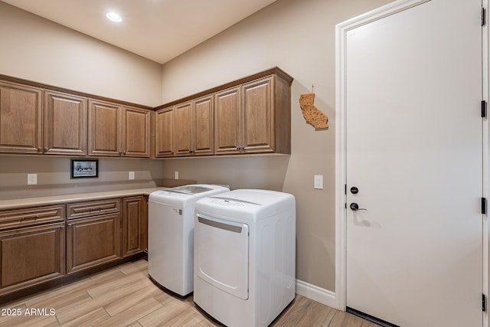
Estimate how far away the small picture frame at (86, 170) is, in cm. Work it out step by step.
Endpoints: (70, 168), (98, 168)
Physical size ≈ 36.9 cm
Apparent size = 98 - 70 = 28 px
Focal length ≈ 220 px
Distance from the camera = focal length · physical size / apparent size = 220 · 36.9 / 28 = 289.9 cm
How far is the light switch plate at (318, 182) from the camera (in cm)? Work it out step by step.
Endpoints: (318, 174), (318, 189)
Physical size ≈ 13.7 cm
Apparent size = 189 - 174 = 15 px
Distance from the camera = focal length · physical size / apparent size = 220 · 13.7 / 15 = 200.9 cm
